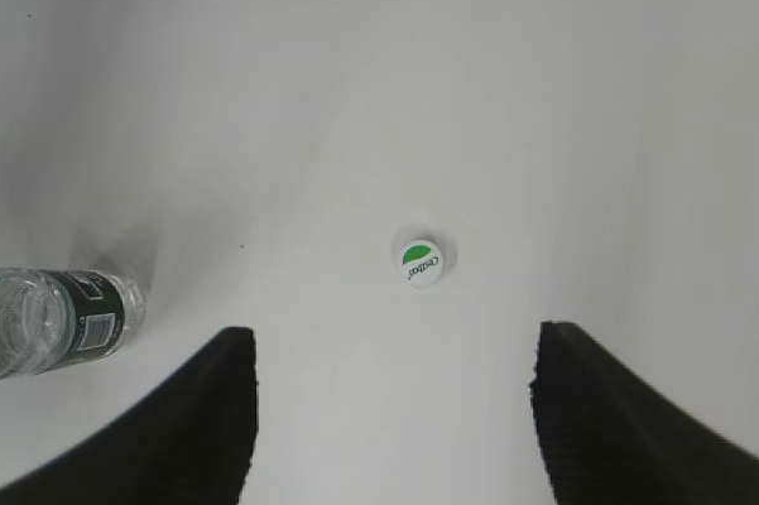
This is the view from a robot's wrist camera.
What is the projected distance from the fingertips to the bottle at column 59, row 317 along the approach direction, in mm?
194 mm along the approach axis.
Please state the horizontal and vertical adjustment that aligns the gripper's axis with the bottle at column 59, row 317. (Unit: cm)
Move 17.8 cm left and 10.3 cm down.
